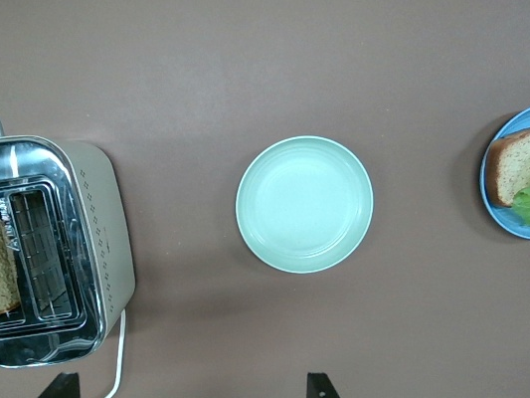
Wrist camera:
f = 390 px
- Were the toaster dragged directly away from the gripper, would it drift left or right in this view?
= left
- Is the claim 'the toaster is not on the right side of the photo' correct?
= yes
